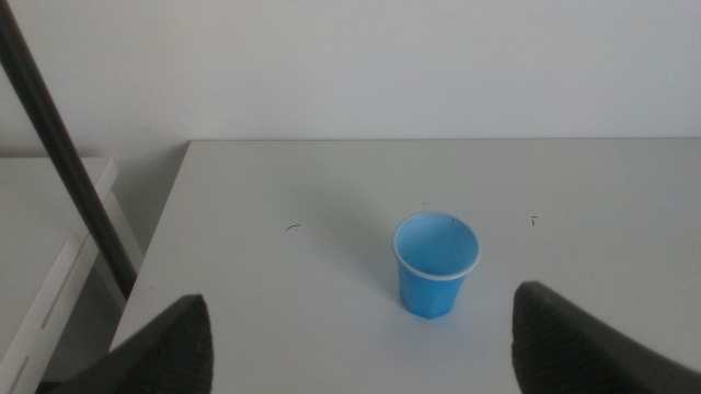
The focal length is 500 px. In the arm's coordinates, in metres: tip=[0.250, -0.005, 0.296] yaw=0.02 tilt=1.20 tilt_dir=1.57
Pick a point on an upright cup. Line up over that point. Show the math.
Upright cup: pixel (436, 264)
Where the gripper would land: below the picture
Gap right in the picture ≈ 0.087 m
Gap up in the picture ≈ 0.229 m
Picture right, in the arm's axes = (cos(yaw), sin(yaw)) = (cos(0.02), sin(0.02)) = (1.000, 0.020)
Picture up, in the arm's axes = (-sin(yaw), cos(yaw)) = (-0.020, 1.000)
Move = gap right * picture right + gap up * picture up = 0.087 * (1.000, 0.020) + 0.229 * (-0.020, 1.000) = (0.082, 0.231) m
Goal = tip + move = (0.250, -0.005) + (0.082, 0.231) = (0.332, 0.226) m
Distance to move = sqrt(0.082^2 + 0.231^2) = 0.245 m
Lined up before moving (within 0.02 m)? 0.245 >= 0.02, so no
